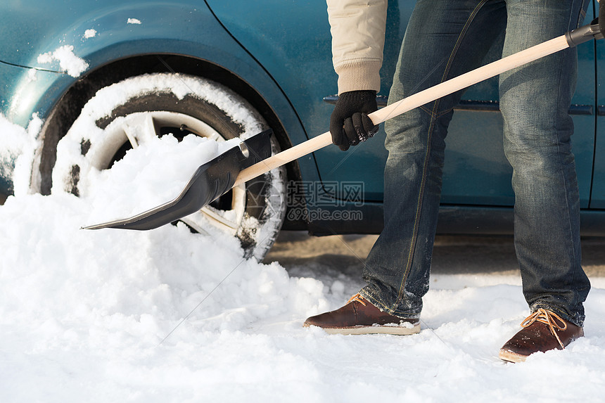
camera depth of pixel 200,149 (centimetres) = 181.3
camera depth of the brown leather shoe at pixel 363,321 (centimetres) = 182.9
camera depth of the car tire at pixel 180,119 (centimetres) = 202.3
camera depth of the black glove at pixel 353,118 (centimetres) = 172.5
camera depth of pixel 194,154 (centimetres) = 180.3
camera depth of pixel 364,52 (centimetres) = 174.1
